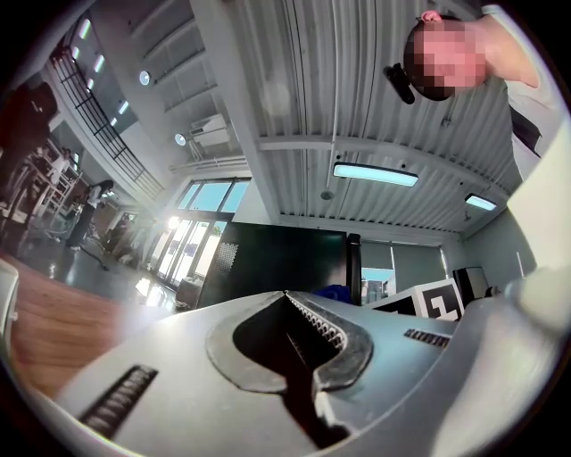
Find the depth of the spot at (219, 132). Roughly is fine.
About 13 feet
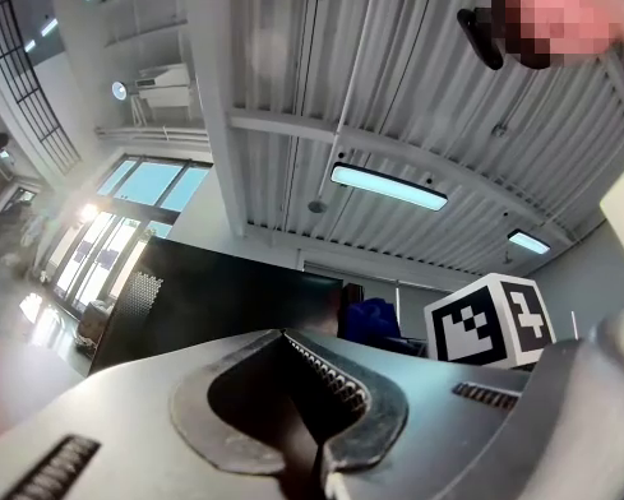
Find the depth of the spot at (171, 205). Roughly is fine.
About 12 feet
